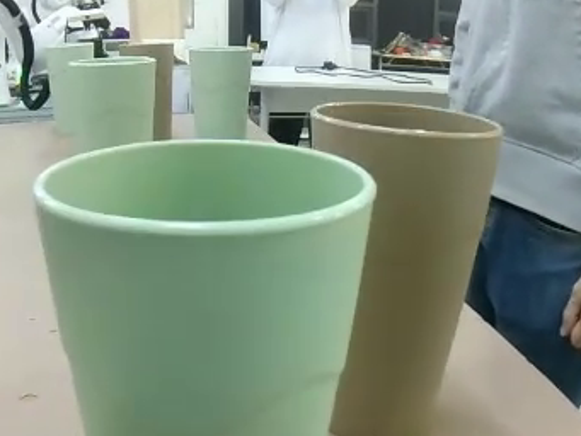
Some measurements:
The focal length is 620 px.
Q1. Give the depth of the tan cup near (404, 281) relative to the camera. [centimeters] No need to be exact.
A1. I'd say 26 cm.

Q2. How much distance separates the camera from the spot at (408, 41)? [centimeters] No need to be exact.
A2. Approximately 631 cm.

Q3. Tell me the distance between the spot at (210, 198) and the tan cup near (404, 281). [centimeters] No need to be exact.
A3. About 10 cm apart.

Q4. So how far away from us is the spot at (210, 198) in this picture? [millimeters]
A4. The spot at (210, 198) sits about 203 mm away.

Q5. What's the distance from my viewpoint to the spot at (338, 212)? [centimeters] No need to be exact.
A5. 13 cm or so.

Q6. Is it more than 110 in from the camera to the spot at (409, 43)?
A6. yes

